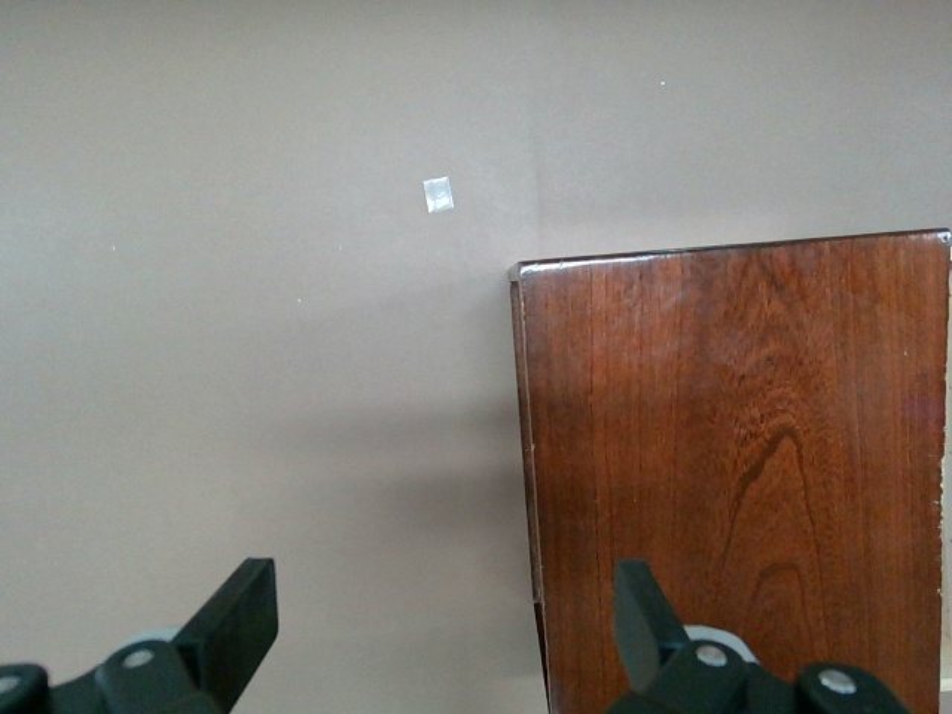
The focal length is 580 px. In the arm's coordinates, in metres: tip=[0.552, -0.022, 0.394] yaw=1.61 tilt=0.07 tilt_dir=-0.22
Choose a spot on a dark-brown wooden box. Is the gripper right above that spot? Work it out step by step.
Dark-brown wooden box: pixel (732, 408)
Going straight down, the gripper lands at: (477, 363)
Offset right in the image ≈ 0.159 m
Offset up in the image ≈ 0.003 m
Image right, in the arm's axes = (cos(yaw), sin(yaw)) = (cos(1.61), sin(1.61)) = (-0.039, 0.999)
Image up, in the arm's axes = (-sin(yaw), cos(yaw)) = (-0.999, -0.039)
Move = offset right * image right + offset up * image up = 0.159 * (-0.039, 0.999) + 0.003 * (-0.999, -0.039) = (-0.009, 0.159) m
Target = tip + move = (0.552, -0.022) + (-0.009, 0.159) = (0.543, 0.137) m
Length of the move = sqrt((-0.009)^2 + 0.159^2) = 0.159 m
Lined up (within 0.02 m)? 0.159 >= 0.02, so no
